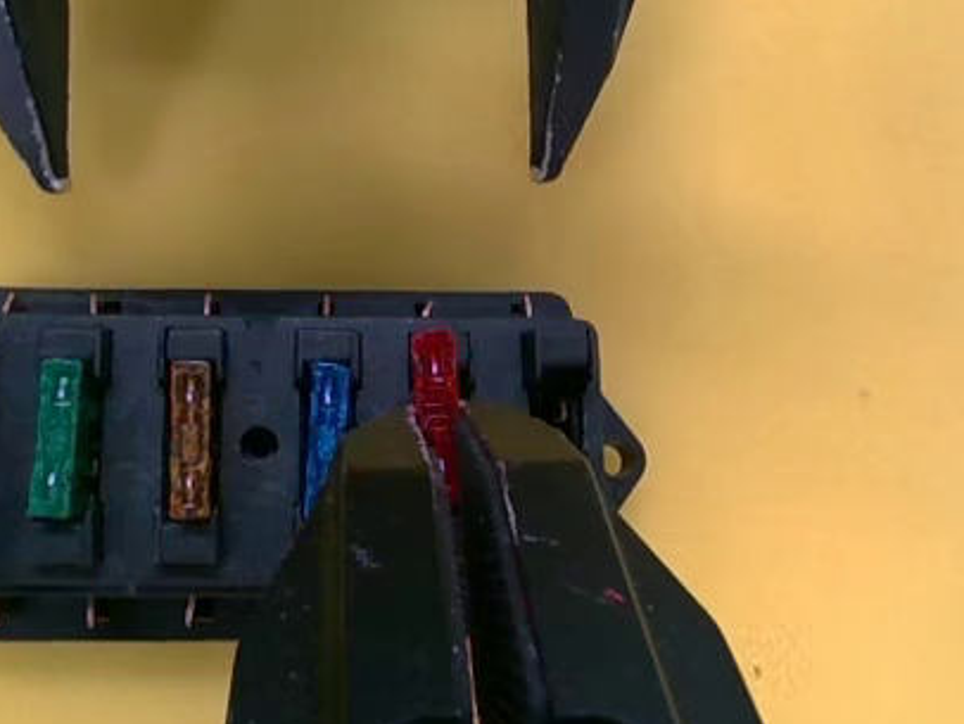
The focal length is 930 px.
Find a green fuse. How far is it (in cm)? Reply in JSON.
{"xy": [58, 490], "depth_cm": 11.0}
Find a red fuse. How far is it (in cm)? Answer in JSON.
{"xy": [433, 347], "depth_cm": 10.9}
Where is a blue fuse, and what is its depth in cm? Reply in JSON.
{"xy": [326, 376], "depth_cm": 11.5}
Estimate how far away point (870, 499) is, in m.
0.147
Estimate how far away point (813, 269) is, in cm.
15.3
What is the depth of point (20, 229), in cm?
14.7
